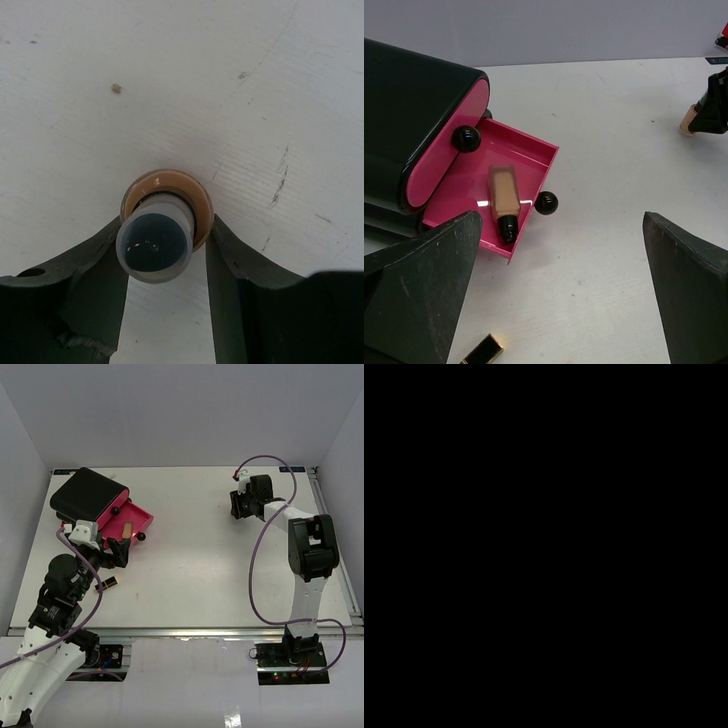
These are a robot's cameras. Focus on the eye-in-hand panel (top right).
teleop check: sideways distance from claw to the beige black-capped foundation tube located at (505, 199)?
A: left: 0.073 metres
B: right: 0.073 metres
A
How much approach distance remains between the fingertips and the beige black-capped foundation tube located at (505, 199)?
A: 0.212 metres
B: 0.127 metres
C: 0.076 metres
B
